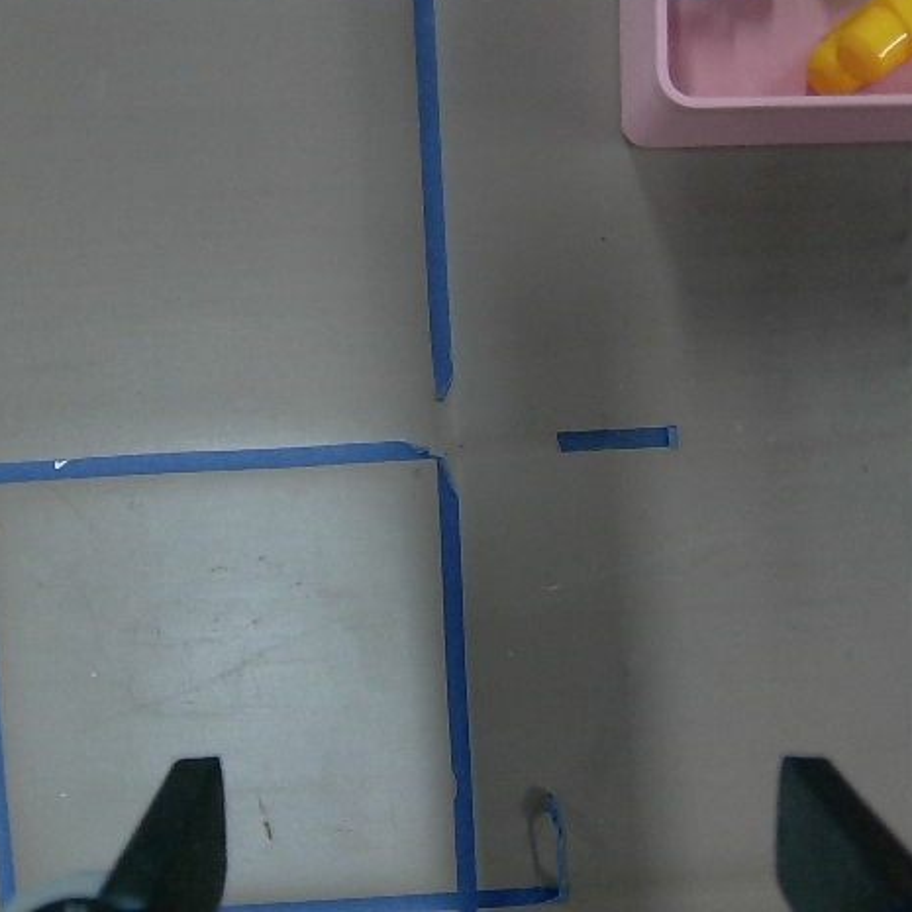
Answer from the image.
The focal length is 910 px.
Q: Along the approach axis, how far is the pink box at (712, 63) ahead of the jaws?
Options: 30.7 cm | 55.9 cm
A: 30.7 cm
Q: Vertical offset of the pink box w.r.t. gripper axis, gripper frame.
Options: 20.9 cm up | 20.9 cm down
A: 20.9 cm up
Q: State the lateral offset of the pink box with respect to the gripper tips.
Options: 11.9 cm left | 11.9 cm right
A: 11.9 cm right
